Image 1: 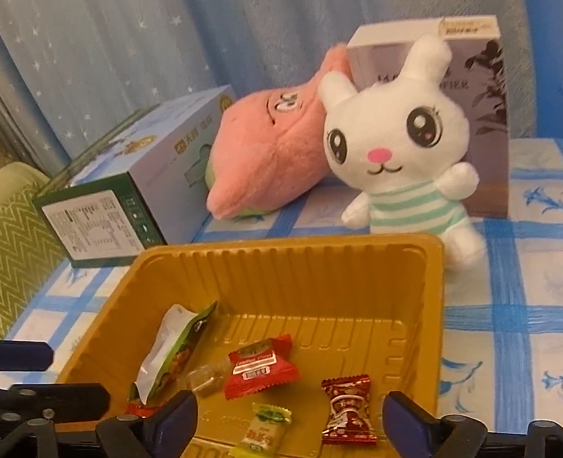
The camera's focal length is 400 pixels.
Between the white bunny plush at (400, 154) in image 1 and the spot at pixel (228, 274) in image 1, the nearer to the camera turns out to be the white bunny plush at (400, 154) in image 1.
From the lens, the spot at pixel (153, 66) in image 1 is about seventy-six centimetres away.
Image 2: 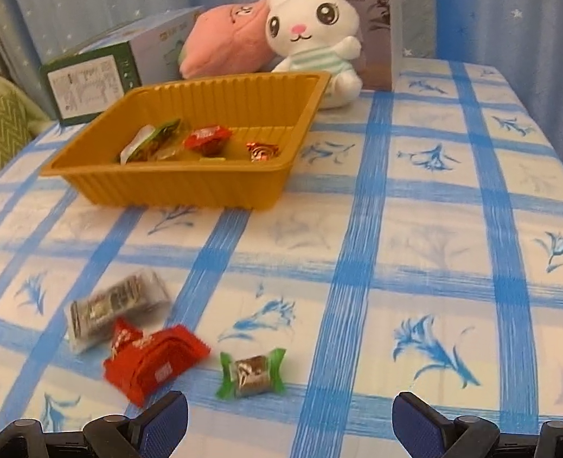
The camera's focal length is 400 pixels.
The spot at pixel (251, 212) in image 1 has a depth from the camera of forty-seven centimetres.
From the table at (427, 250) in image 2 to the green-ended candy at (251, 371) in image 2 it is seventeen centimetres.
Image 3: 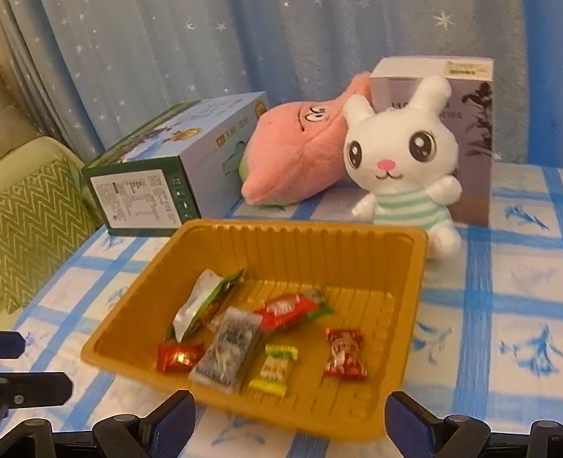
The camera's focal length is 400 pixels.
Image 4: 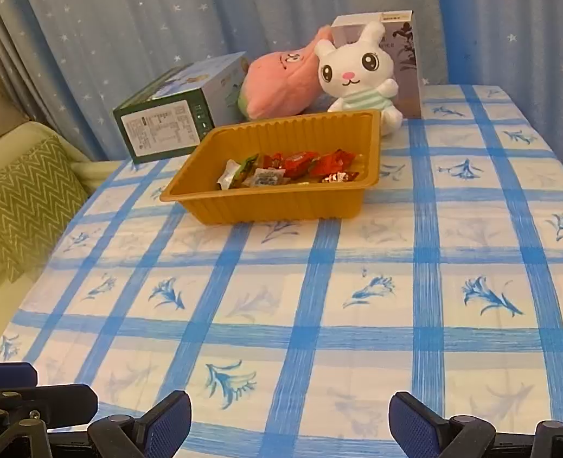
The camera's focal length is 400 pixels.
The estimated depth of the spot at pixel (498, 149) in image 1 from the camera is thirty-two centimetres.
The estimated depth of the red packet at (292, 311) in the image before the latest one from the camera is thirty-five centimetres.
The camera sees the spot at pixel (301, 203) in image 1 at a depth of forty-nine centimetres.
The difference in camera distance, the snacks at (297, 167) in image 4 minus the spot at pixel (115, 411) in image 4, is twenty centimetres.
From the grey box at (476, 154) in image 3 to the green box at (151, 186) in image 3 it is forty-one centimetres.
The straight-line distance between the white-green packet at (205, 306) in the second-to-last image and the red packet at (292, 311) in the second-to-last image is ten centimetres.
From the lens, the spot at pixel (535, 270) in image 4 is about thirty-six centimetres away.
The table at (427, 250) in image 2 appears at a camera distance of thirty-one centimetres.
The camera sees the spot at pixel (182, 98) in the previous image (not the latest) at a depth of ninety-six centimetres.
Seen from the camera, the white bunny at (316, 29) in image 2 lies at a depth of forty-five centimetres.
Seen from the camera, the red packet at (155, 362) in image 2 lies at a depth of twenty-four centimetres.
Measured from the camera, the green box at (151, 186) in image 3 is fifty-three centimetres away.
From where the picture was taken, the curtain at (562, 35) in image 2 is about fifty centimetres away.
